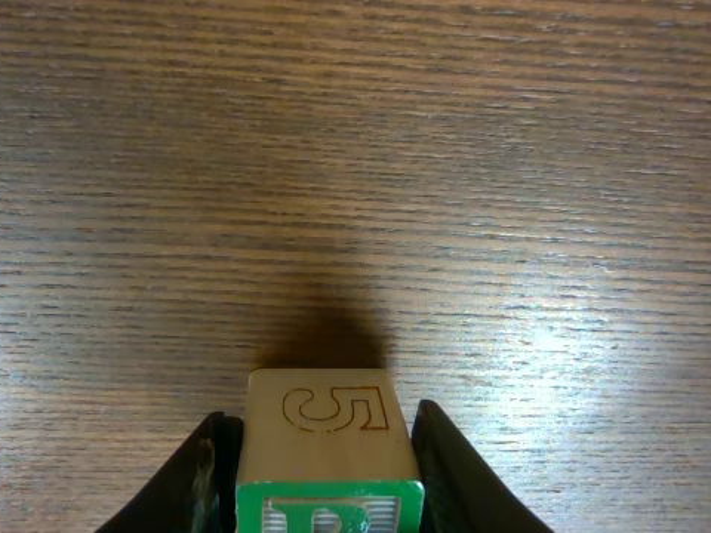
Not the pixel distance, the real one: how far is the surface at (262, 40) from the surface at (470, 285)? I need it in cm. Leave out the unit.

6.1

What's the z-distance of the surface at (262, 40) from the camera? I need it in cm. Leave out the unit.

8.0

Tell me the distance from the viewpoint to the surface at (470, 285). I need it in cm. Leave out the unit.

10.1

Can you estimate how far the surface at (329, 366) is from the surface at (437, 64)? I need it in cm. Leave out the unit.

6.3

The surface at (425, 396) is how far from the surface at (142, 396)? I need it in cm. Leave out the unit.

6.3

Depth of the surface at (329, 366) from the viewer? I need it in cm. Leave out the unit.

10.4

